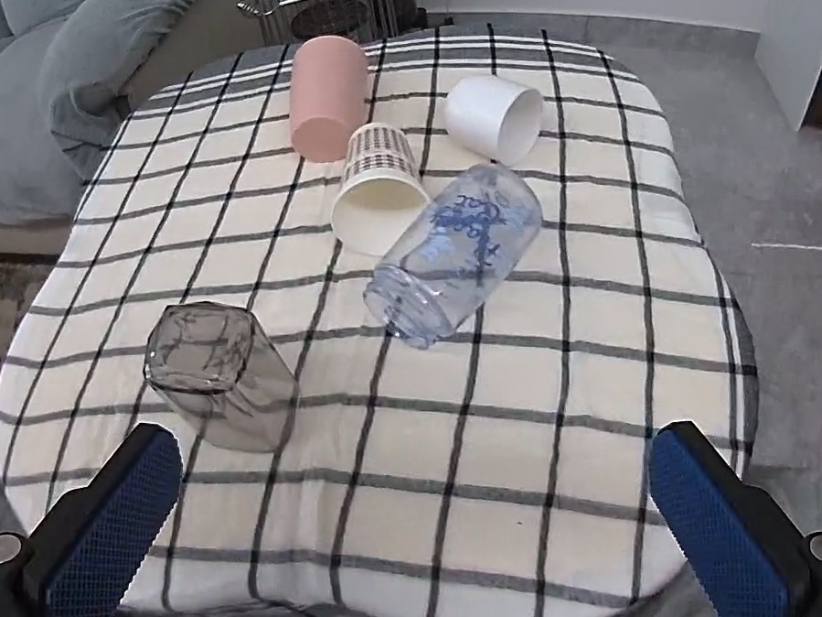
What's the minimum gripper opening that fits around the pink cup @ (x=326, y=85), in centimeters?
From the image, the width of the pink cup @ (x=326, y=85) is estimated at 6.6 centimeters.
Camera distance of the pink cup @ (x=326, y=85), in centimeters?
The depth of the pink cup @ (x=326, y=85) is 46.6 centimeters.
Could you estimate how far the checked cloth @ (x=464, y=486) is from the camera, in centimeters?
From the lens, the checked cloth @ (x=464, y=486) is about 31.0 centimeters away.
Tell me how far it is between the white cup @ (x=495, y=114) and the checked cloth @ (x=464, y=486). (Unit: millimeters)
The actual distance between the white cup @ (x=495, y=114) and the checked cloth @ (x=464, y=486) is close to 269 millimeters.
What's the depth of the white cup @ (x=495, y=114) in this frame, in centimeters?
Along the camera's viewing axis, the white cup @ (x=495, y=114) is 41.9 centimeters out.
